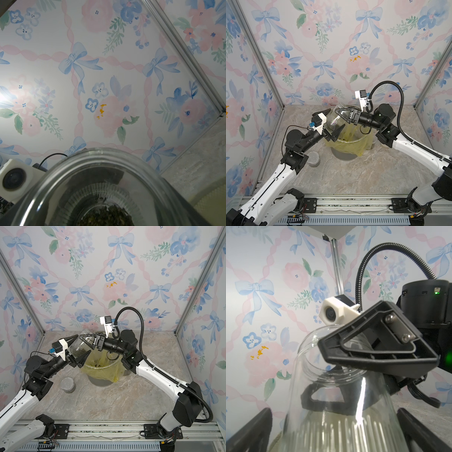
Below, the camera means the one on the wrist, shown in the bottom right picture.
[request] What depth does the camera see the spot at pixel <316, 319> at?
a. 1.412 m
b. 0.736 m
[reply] b
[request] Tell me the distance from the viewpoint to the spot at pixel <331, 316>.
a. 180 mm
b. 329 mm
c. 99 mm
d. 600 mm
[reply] a
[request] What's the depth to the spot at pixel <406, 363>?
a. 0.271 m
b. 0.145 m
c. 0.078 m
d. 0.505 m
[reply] c
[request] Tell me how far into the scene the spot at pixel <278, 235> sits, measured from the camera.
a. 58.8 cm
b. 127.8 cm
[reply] a
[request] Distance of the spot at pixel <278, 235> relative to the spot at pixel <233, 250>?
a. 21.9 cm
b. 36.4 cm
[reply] a
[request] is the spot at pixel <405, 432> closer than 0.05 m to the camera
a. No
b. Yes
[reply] a
